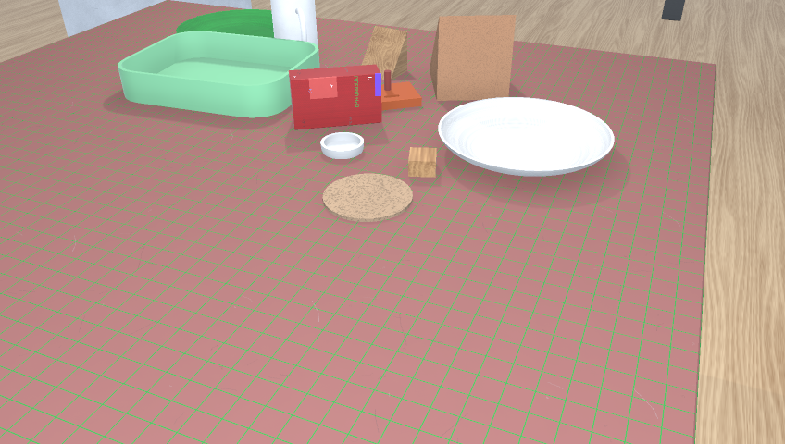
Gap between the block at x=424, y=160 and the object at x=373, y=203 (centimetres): 1.8
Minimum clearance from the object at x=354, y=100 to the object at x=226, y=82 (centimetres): 3.3
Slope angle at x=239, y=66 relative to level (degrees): 1
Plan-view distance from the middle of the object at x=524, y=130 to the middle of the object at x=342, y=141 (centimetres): 23.5
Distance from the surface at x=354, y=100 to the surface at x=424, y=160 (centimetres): 17.7
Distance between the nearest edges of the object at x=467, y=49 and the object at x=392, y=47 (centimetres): 3.7
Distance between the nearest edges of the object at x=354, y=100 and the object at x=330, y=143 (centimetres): 4.7
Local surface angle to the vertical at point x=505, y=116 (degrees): 64
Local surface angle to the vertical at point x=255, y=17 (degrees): 68
